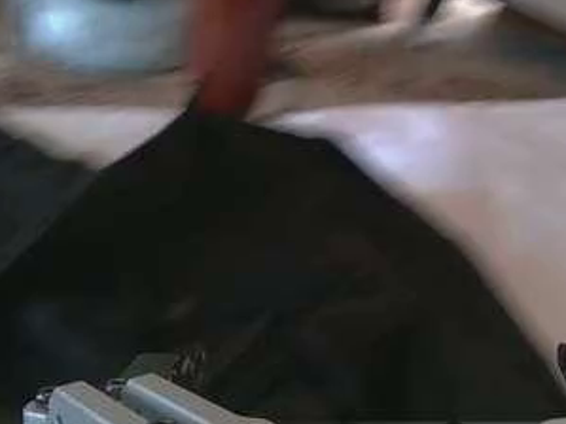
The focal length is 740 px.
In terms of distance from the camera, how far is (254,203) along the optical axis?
43.0cm

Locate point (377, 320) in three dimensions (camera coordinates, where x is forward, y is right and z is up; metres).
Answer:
(0.316, 0.041, -0.046)

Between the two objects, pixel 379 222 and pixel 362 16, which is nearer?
pixel 379 222

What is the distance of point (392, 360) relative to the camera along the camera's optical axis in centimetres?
30.4

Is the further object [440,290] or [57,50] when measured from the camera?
[57,50]

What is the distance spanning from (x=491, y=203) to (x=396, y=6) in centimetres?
369.3

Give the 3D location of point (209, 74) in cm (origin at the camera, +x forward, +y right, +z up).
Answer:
(81.8, -7.9, 15.1)

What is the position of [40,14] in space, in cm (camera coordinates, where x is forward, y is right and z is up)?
(231.3, -73.7, 60.8)

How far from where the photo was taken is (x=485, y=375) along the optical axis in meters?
0.31

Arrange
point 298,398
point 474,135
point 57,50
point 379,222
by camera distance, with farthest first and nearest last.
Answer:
point 57,50, point 474,135, point 379,222, point 298,398

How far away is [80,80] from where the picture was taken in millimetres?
2318

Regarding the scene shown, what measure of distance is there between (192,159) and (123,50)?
6.720ft

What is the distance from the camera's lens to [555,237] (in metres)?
0.52

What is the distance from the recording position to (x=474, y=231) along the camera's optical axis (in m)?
0.52

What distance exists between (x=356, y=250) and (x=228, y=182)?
0.273ft

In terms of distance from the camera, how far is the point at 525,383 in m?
0.31

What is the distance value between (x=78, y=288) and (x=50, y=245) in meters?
0.03

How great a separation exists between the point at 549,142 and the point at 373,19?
3.12 meters

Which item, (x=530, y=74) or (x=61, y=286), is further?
(x=530, y=74)

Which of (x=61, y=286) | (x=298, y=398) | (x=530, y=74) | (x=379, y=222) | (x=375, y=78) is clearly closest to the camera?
(x=298, y=398)

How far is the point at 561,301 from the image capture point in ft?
1.50

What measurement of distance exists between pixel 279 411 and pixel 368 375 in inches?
1.48

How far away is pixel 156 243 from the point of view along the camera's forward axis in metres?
0.39
